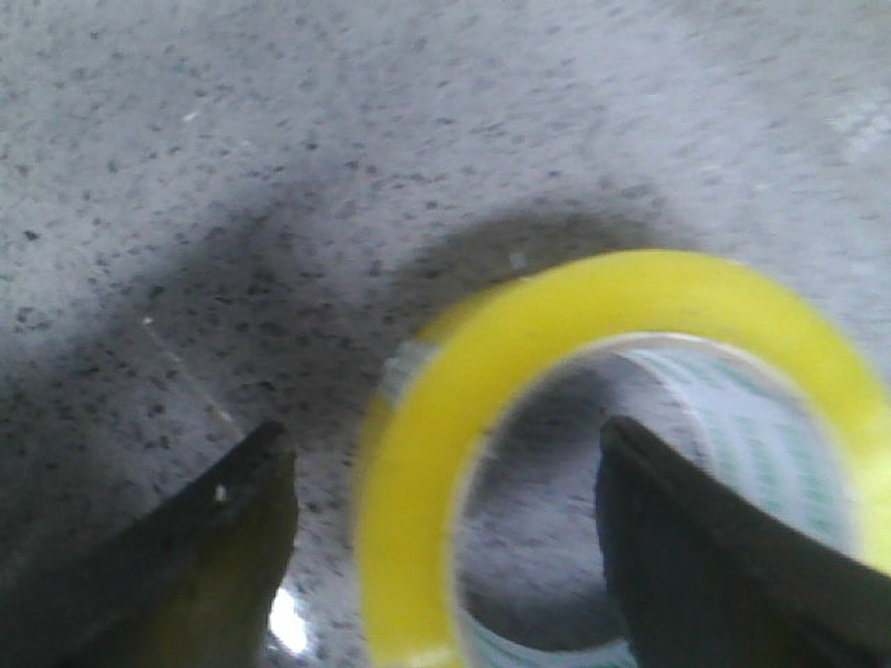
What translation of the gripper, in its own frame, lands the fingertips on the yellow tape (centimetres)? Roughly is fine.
right 1 cm, up 2 cm, forward 1 cm
